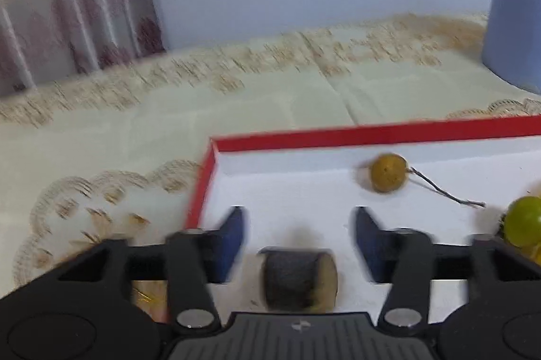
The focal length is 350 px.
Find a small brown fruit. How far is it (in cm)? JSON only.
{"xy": [388, 172], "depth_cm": 22.7}
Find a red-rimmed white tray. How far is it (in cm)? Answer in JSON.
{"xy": [298, 185], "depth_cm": 24.6}
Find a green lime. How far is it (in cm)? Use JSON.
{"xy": [529, 219], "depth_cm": 17.5}
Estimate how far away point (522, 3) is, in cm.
31.7
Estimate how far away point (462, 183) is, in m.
0.235
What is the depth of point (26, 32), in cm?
62.7
